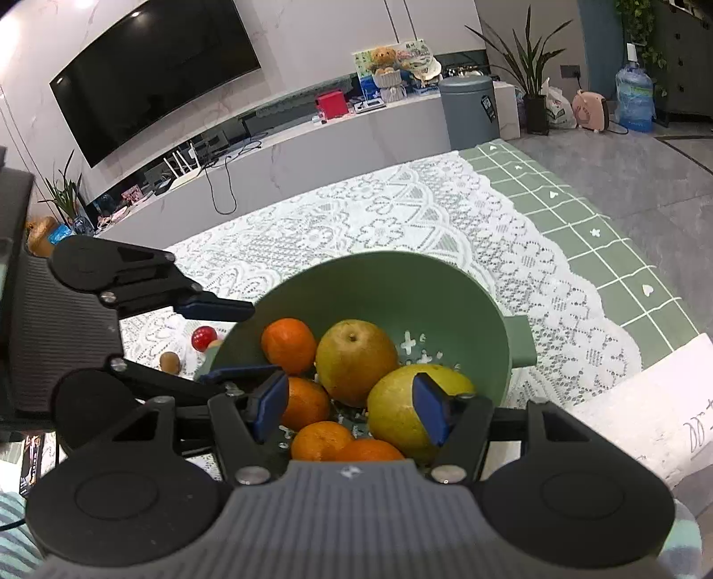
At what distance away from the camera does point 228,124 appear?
1.594 meters

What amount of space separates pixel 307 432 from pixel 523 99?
1.906 meters

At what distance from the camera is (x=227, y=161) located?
151.5cm

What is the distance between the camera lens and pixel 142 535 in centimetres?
3.4

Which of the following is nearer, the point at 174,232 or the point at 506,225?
the point at 506,225

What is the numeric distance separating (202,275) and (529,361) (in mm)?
482

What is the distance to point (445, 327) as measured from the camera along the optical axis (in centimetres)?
24.5

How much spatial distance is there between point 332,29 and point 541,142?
122.7 centimetres

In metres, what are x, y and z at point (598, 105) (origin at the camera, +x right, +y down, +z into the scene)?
(1.386, -1.089, 1.241)

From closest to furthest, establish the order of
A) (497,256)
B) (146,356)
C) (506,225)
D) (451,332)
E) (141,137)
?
(451,332) < (497,256) < (506,225) < (146,356) < (141,137)

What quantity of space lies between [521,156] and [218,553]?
0.611m

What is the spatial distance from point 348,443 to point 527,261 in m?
0.254

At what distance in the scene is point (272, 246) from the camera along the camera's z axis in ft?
1.589

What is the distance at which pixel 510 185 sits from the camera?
0.423 meters

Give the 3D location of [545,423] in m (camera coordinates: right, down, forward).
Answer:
(0.051, 0.033, 0.073)

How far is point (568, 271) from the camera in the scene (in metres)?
0.283

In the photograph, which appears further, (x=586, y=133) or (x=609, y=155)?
(x=586, y=133)

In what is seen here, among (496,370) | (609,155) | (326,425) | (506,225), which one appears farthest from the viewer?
(609,155)

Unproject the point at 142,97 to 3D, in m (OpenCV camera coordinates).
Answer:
(-1.116, -1.081, 1.285)

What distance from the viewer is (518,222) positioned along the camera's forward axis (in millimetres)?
357

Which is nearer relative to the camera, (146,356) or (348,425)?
(348,425)

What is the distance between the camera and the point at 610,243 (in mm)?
287

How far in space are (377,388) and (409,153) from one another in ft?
5.070
